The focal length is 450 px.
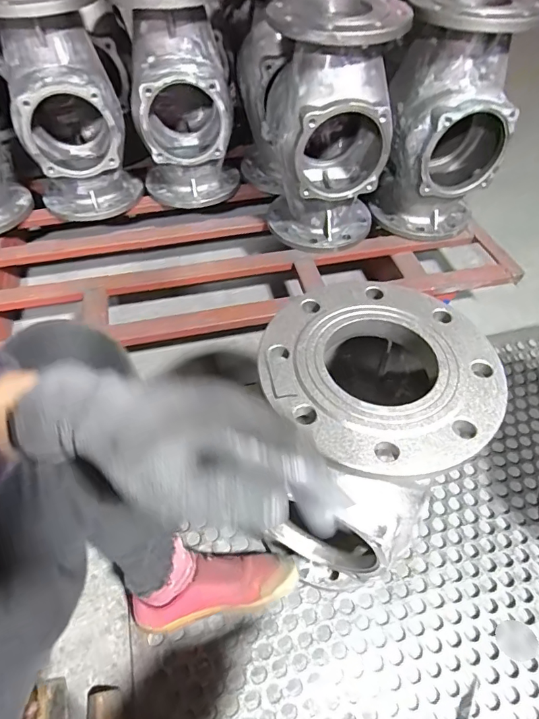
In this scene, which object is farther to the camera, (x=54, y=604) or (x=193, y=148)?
(x=193, y=148)

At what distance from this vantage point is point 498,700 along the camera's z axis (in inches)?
21.03

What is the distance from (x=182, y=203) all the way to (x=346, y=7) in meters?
0.489

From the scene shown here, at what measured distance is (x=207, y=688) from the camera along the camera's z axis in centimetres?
54.4

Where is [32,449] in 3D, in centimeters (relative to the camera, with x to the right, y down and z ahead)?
(-13.3, 5.1, 25.1)

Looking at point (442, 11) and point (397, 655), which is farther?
point (442, 11)

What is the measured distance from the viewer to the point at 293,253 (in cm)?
91.9

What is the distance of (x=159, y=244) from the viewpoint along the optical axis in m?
1.126

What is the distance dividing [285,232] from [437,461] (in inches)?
27.59

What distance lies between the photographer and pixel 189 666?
1.829 feet

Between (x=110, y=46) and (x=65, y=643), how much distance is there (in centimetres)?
113.2

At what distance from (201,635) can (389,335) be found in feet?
1.503

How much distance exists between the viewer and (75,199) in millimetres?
1007

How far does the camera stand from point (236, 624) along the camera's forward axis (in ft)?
1.930

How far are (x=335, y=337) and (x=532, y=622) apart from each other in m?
0.490

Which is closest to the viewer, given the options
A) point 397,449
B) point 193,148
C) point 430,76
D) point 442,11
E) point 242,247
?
point 397,449

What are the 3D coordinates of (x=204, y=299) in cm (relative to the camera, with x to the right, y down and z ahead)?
(-14.9, -13.6, 103.9)

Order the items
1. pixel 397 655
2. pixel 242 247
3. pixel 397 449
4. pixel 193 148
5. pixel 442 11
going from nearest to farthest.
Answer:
pixel 397 449
pixel 397 655
pixel 442 11
pixel 193 148
pixel 242 247

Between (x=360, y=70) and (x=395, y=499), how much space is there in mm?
627

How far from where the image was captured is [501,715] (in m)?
0.524

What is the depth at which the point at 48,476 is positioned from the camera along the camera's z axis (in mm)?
328

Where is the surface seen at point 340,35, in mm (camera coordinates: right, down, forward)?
(98, -445, 634)

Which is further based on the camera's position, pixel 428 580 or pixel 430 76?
pixel 430 76
